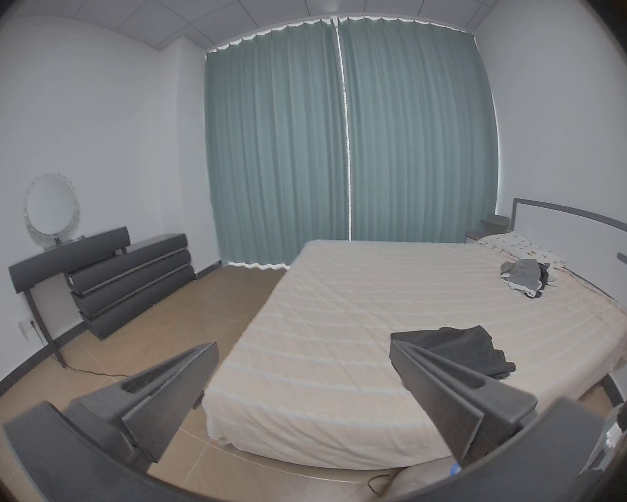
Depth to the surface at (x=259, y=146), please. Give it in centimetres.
182.3 centimetres from the camera.

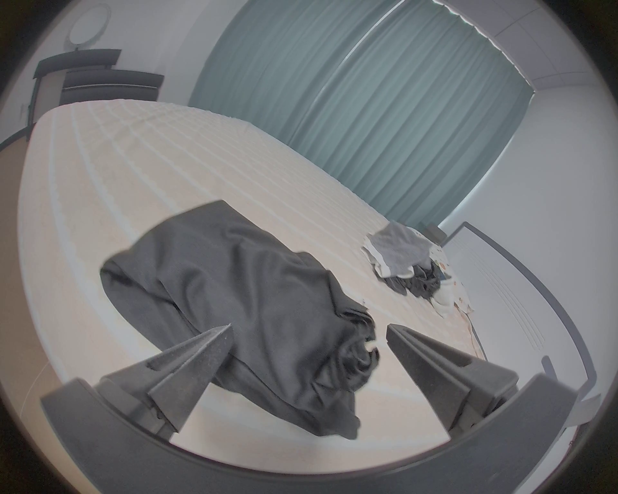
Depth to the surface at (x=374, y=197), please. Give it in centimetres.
154.9 centimetres from the camera.

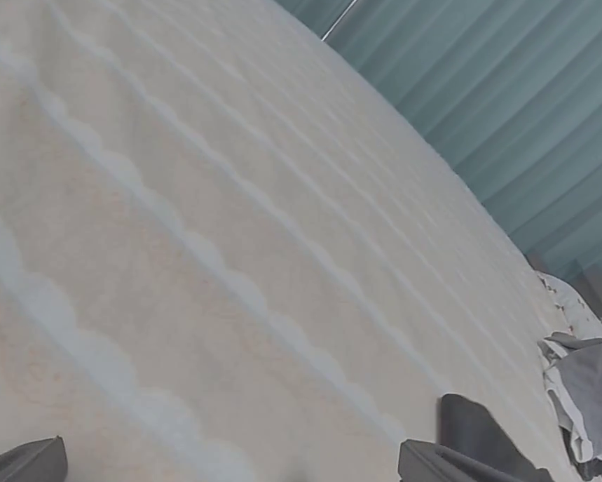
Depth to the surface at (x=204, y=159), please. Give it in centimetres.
21.8 centimetres from the camera.

